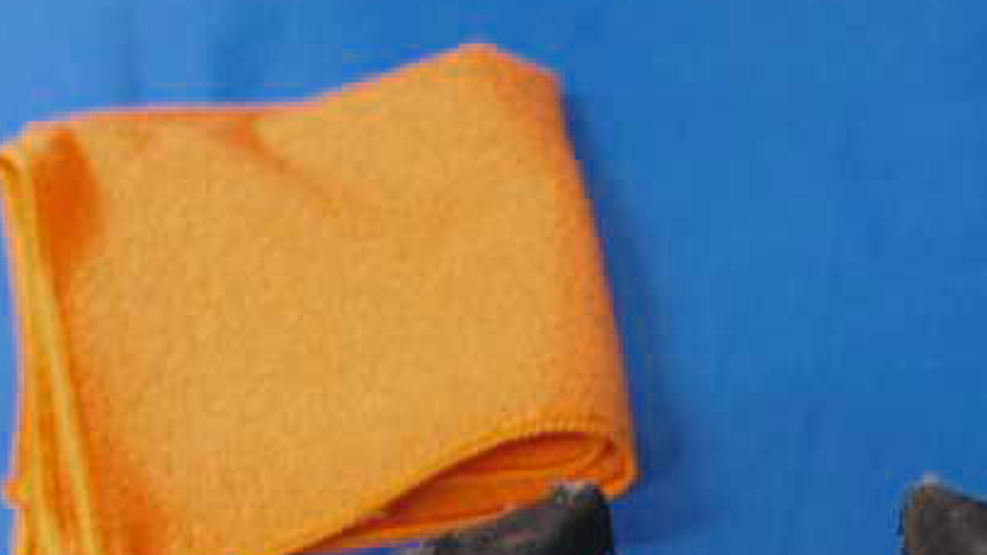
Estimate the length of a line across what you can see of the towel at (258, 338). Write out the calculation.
Real size ~ 14.4 cm
Edges: (18, 381), (606, 278)
Size in pixels = sqrt((606 - 18)**2 + (381 - 278)**2) = 597 px
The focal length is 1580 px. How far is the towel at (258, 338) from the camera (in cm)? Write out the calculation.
Distance from the camera = focal length * real size / size in pixels = 1580 * 14.4 / 597 = 38.1 cm
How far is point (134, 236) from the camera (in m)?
0.407
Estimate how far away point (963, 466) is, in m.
0.382
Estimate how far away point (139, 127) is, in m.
0.424
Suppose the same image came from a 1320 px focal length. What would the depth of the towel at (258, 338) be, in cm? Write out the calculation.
Distance from the camera = focal length * real size / size in pixels = 1320 * 14.4 / 597 = 31.8 cm
